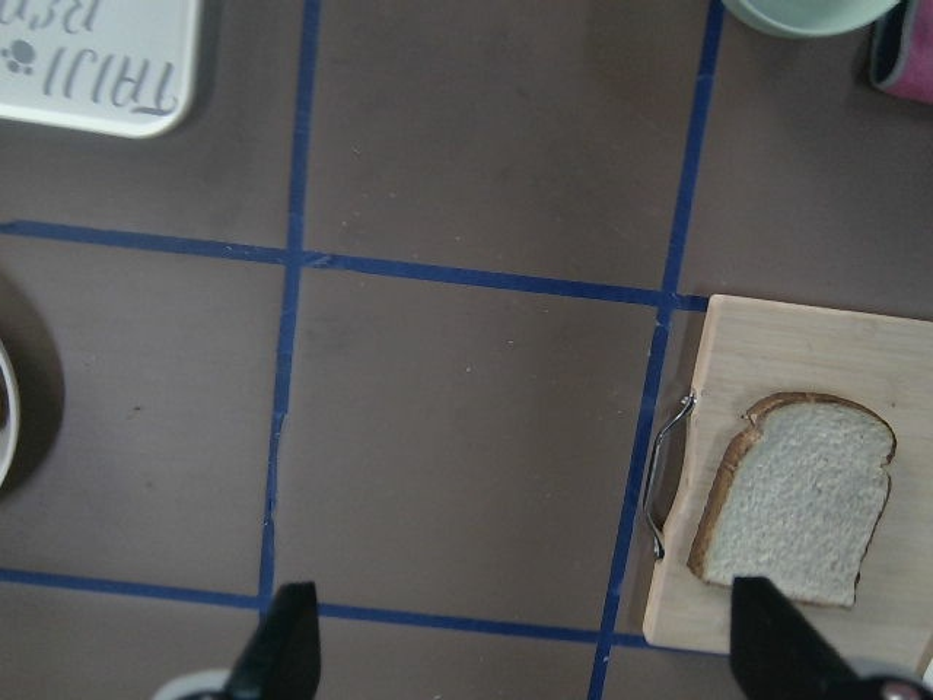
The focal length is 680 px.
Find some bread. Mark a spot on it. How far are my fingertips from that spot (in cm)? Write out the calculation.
Where the fingertips would meet: pixel (520, 596), depth ≈ 16.0 cm
Bread: pixel (798, 495), depth ≈ 41.9 cm
Ahead = object depth - fingertip depth = 41.9 - 16.0 = 25.9 cm
Right of the fingertips ≈ 19.2 cm
Down from the fingertips ≈ 3.1 cm
Straight-line distance = sqrt(ahead^2 + right^2 + down^2) = sqrt(25.9^2 + 19.2^2 + 3.1^2) = 32.4 cm
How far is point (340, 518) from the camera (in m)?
0.45
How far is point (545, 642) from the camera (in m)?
0.46
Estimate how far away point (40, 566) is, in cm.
45.5
